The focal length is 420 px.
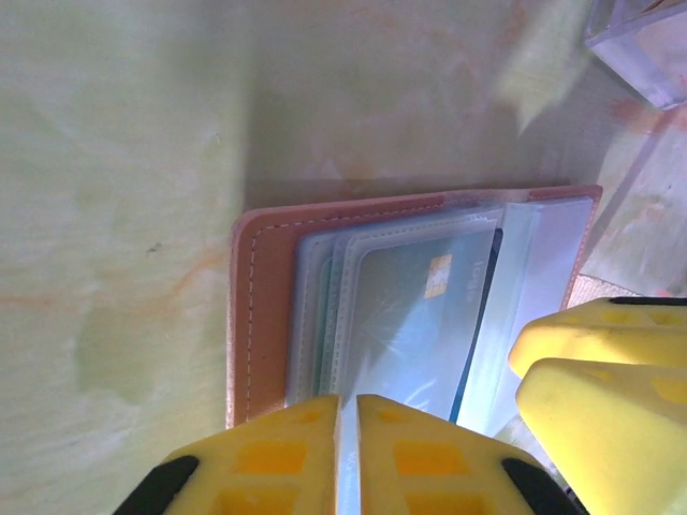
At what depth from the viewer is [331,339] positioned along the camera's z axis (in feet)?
0.29

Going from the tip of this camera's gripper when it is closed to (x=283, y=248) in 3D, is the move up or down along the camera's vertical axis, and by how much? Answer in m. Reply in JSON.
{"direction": "up", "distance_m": 0.031}

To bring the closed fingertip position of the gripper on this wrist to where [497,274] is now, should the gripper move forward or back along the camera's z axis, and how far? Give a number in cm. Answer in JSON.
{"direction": "forward", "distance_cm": 3.2}

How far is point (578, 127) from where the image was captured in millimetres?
153

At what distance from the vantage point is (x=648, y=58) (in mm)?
150

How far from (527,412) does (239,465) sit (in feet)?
0.23

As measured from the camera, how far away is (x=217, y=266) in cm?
7.7

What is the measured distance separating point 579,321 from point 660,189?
193 mm

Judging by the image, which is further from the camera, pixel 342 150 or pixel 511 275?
pixel 511 275

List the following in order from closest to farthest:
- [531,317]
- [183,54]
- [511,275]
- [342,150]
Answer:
[183,54] → [342,150] → [511,275] → [531,317]

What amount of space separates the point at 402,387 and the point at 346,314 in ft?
0.12

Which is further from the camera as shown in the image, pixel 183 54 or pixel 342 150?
pixel 342 150

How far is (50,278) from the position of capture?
0.06 m

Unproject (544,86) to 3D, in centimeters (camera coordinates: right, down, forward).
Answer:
(6.2, -5.3, 12.9)

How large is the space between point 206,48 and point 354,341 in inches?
2.45

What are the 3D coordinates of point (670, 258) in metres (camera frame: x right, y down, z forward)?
(0.269, 0.001, 0.344)

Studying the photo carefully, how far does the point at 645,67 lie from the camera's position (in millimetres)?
156

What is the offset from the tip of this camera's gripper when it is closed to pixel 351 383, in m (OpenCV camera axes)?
(0.001, -0.001, 0.001)

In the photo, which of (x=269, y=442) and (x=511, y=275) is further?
(x=511, y=275)

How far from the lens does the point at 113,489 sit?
3.08 inches

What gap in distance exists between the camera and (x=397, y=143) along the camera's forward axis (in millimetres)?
96

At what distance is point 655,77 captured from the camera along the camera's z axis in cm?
16.7

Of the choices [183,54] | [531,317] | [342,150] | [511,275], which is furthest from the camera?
[531,317]

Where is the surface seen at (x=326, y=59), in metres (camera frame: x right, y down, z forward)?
(-0.003, -0.036, 0.077)

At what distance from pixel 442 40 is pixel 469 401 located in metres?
0.11

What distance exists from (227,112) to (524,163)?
10.3 centimetres

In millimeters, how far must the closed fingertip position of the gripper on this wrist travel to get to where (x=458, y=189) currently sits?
62
